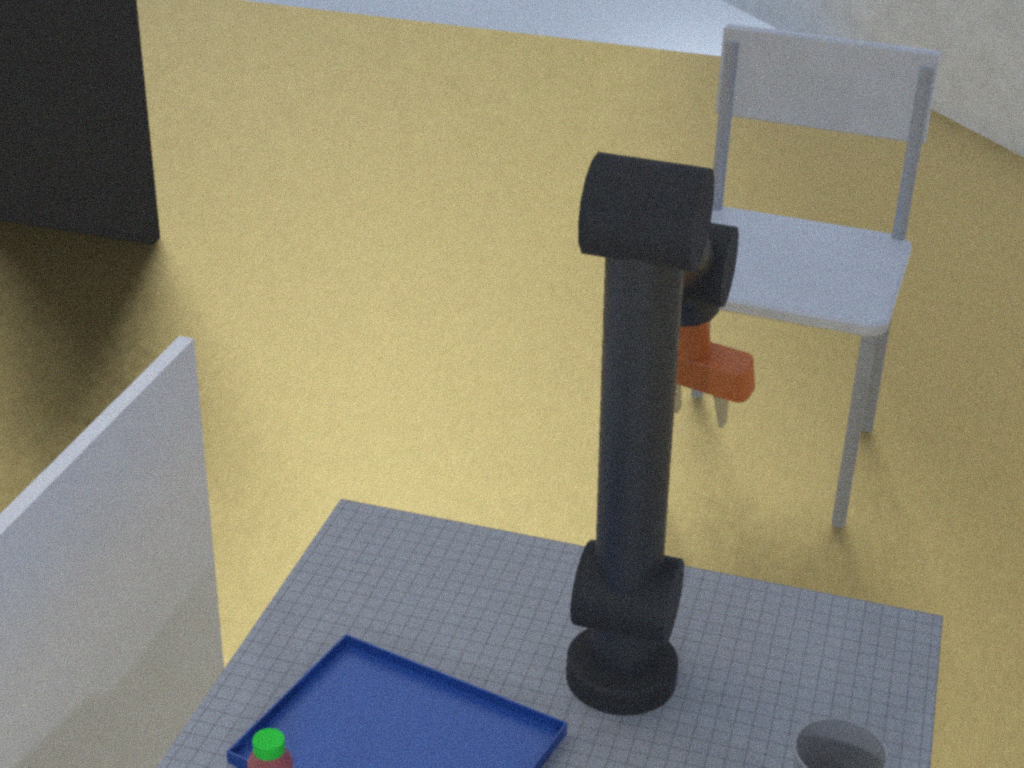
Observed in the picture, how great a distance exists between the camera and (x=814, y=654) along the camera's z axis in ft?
5.68

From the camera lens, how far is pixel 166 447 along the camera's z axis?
190.2cm

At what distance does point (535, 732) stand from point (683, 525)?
147.6 centimetres

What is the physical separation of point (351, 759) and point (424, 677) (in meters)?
0.14

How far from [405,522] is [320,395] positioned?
1.55m

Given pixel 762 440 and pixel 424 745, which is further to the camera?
pixel 762 440

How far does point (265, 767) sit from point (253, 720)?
16.6cm

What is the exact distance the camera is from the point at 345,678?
5.486ft

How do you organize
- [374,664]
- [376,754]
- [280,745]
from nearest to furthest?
[280,745], [376,754], [374,664]

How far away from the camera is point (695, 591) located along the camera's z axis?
1.82 metres

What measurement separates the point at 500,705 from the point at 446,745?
0.08 meters

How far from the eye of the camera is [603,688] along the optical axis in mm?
1624

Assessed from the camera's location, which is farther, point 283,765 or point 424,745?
point 424,745

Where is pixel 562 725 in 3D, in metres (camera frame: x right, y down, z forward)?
(0.053, 0.355, 1.606)

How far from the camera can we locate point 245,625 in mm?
2753

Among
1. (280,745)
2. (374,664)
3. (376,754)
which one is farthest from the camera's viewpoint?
(374,664)

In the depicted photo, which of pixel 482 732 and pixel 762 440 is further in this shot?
pixel 762 440

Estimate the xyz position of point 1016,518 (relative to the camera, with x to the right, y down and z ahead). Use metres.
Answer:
(1.013, 0.270, 3.097)

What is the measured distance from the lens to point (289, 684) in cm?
166.7

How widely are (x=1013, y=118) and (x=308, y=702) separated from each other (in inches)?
148.57

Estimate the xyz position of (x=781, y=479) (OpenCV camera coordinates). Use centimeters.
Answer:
(55.8, 19.8, 319.6)

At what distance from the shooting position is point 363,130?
15.789 feet

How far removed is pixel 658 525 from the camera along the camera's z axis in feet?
5.04
